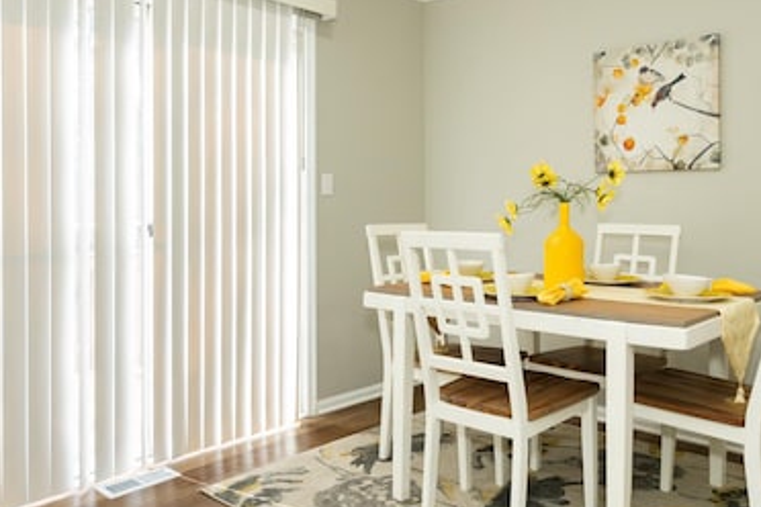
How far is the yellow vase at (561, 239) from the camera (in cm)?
270.9
